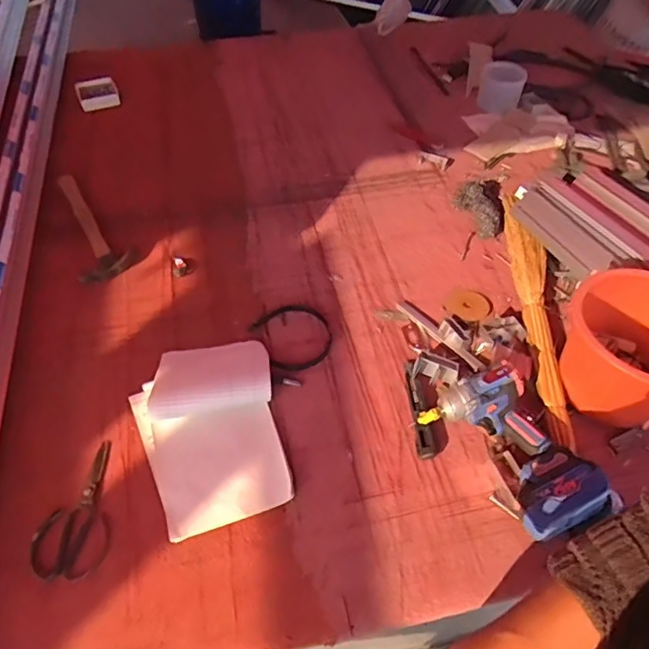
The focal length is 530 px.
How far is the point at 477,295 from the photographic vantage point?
1.03 meters

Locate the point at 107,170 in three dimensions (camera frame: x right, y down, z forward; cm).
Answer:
(-52.7, -37.3, 127.6)

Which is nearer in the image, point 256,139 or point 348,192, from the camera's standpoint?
point 348,192

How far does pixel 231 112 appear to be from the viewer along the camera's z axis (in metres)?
1.40

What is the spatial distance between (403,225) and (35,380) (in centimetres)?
77.4

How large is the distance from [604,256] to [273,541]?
0.79 meters

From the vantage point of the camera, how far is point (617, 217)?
1.06 meters

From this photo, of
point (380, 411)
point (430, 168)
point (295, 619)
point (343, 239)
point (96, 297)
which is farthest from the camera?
point (430, 168)

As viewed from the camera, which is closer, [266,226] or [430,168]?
[266,226]

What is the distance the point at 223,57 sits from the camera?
157.6 cm

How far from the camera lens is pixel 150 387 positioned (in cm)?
86.7

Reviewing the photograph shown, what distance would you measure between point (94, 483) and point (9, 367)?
0.26 metres

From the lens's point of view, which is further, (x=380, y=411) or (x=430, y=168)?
(x=430, y=168)

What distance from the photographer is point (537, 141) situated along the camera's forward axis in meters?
1.41

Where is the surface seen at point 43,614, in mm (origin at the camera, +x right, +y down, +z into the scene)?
(-360, 371, 674)

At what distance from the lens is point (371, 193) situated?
1210mm

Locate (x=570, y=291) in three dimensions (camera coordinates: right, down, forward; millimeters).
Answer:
(481, -65, 1031)

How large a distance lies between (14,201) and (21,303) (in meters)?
0.27

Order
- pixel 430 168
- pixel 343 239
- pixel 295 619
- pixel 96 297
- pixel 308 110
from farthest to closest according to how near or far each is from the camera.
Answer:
pixel 308 110
pixel 430 168
pixel 343 239
pixel 96 297
pixel 295 619

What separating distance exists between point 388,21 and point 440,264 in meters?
1.02

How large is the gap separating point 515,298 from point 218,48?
3.979 ft

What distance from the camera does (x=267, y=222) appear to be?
1138mm

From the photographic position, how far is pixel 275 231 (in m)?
1.12
